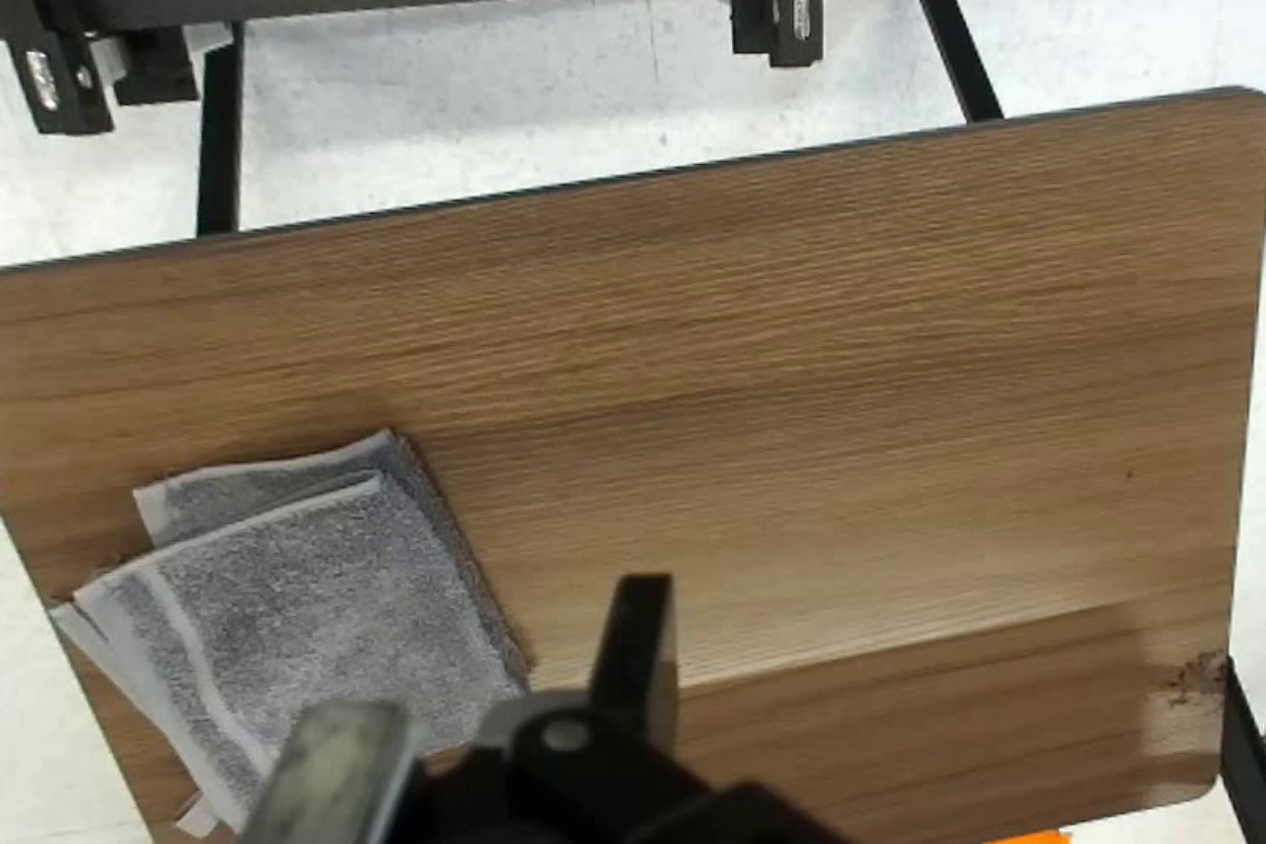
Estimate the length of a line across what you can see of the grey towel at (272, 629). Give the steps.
True span ≈ 17.2 cm
Edge pixels: (131, 700), (461, 535)
Apparent span = √((461 − 131)² + (700 − 535)²) = 369 px
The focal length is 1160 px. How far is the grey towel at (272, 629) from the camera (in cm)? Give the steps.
Distance = focal length × true span ÷ apparent span = 1160 × 17.2 ÷ 369 = 54.1 cm
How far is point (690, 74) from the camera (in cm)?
108.9
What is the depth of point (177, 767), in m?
0.588
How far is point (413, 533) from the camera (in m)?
0.532
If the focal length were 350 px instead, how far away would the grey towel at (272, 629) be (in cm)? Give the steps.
Distance = focal length × true span ÷ apparent span = 350 × 17.2 ÷ 369 = 16.3 cm
